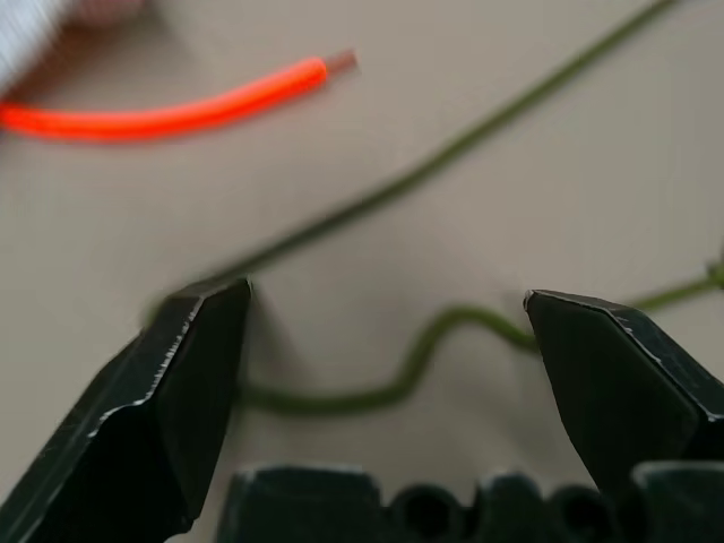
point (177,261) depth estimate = 10.3 centimetres
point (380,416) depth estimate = 10.3 centimetres
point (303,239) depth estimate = 11.0 centimetres
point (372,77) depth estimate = 12.8 centimetres
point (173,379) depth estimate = 6.1 centimetres
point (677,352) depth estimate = 6.5 centimetres
